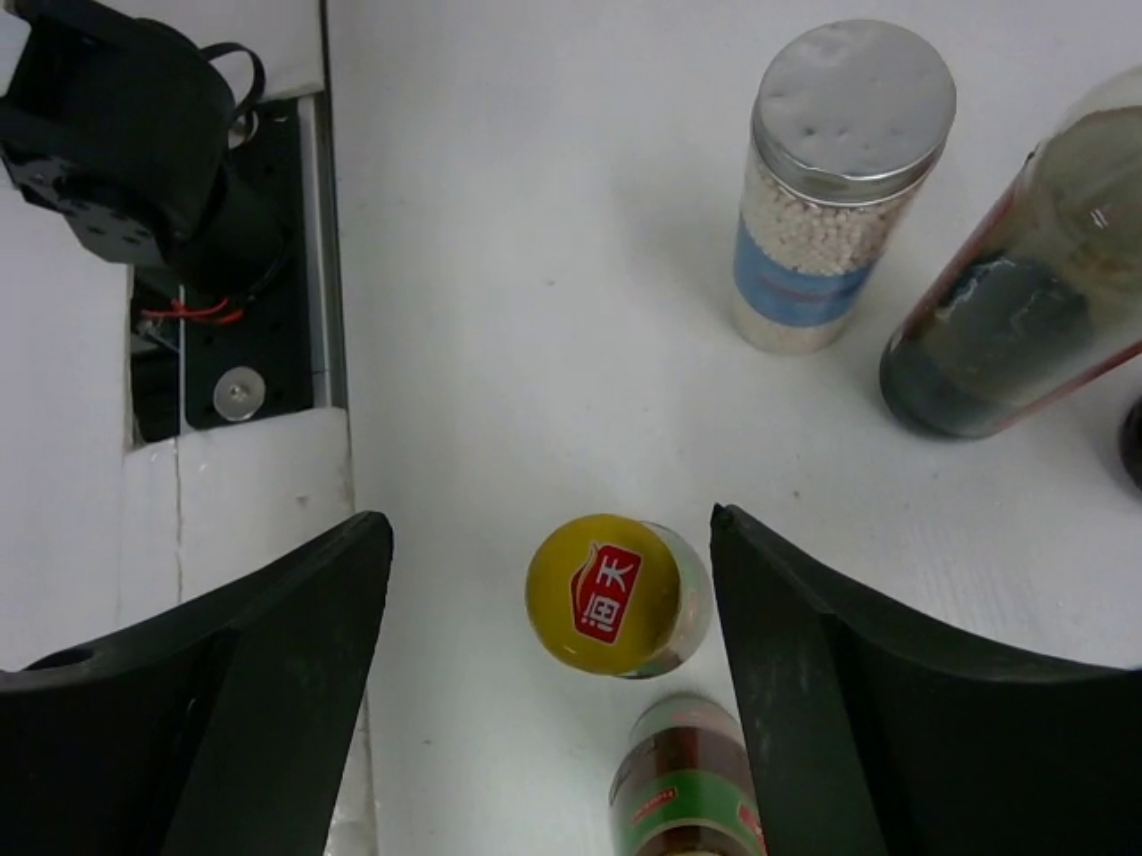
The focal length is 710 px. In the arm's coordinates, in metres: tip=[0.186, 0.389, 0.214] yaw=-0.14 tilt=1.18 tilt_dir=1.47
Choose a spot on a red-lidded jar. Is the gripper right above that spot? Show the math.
Red-lidded jar: at (684, 801)
Spot straight below the gripper: (550, 525)
Gap right in the picture ≈ 0.025 m
Gap up in the picture ≈ -0.063 m
Picture right, in the arm's axes = (cos(yaw), sin(yaw)) = (cos(-0.14), sin(-0.14)) = (0.990, -0.140)
Picture up, in the arm's axes = (-sin(yaw), cos(yaw)) = (0.140, 0.990)
Move = gap right · picture right + gap up · picture up = 0.025 · (0.990, -0.140) + (-0.063) · (0.140, 0.990) = (0.016, -0.066) m
Goal = tip + move = (0.186, 0.389) + (0.016, -0.066) = (0.202, 0.323) m
Length of the move = √(0.016² + (-0.066)²) = 0.068 m
Lined up (within 0.02 m)? 0.068 ≥ 0.02, so no
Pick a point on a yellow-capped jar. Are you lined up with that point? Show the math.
Yellow-capped jar: at (620, 598)
Spot straight below the gripper: (550, 525)
Gap right in the picture ≈ 0.014 m
Gap up in the picture ≈ -0.016 m
Picture right, in the arm's axes = (cos(yaw), sin(yaw)) = (cos(-0.14), sin(-0.14)) = (0.990, -0.140)
Picture up, in the arm's axes = (-sin(yaw), cos(yaw)) = (0.140, 0.990)
Move = gap right · picture right + gap up · picture up = 0.014 · (0.990, -0.140) + (-0.016) · (0.140, 0.990) = (0.012, -0.018) m
Goal = tip + move = (0.186, 0.389) + (0.012, -0.018) = (0.198, 0.371) m
Length of the move = √(0.012² + (-0.018)²) = 0.022 m
Lined up (within 0.02 m)? 0.022 ≥ 0.02, so no
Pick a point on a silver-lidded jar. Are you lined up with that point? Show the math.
Silver-lidded jar: at (853, 107)
Spot straight below the gripper: (550, 525)
Gap right in the picture ≈ 0.085 m
Gap up in the picture ≈ 0.125 m
Picture right, in the arm's axes = (cos(yaw), sin(yaw)) = (cos(-0.14), sin(-0.14)) = (0.990, -0.140)
Picture up, in the arm's axes = (-sin(yaw), cos(yaw)) = (0.140, 0.990)
Move = gap right · picture right + gap up · picture up = 0.085 · (0.990, -0.140) + 0.125 · (0.140, 0.990) = (0.102, 0.112) m
Goal = tip + move = (0.186, 0.389) + (0.102, 0.112) = (0.288, 0.501) m
Length of the move = √(0.102² + 0.112²) = 0.151 m
Lined up (within 0.02 m)? 0.151 ≥ 0.02, so no
